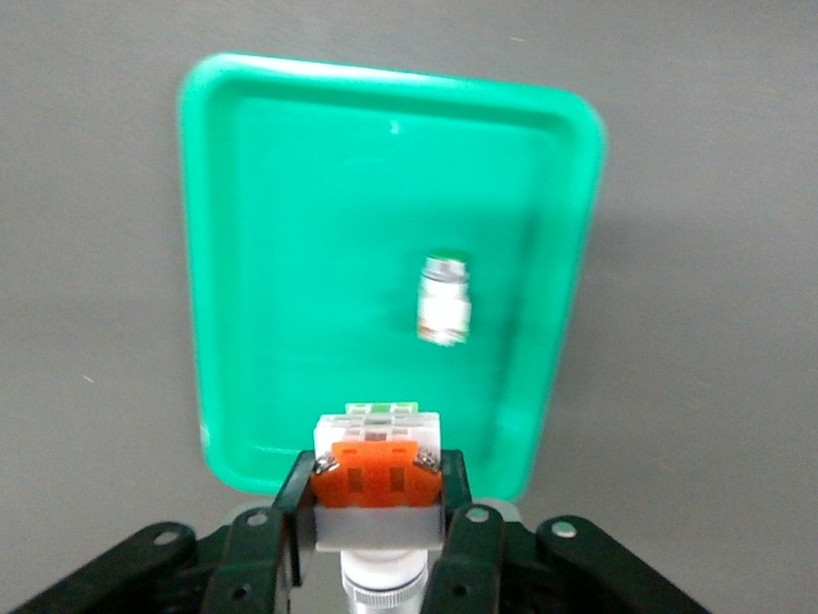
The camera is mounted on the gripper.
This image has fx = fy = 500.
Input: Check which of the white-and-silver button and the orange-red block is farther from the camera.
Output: white-and-silver button
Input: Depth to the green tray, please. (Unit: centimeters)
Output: 34.5
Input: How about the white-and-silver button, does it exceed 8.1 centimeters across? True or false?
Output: False
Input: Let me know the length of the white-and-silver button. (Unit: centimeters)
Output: 6.1
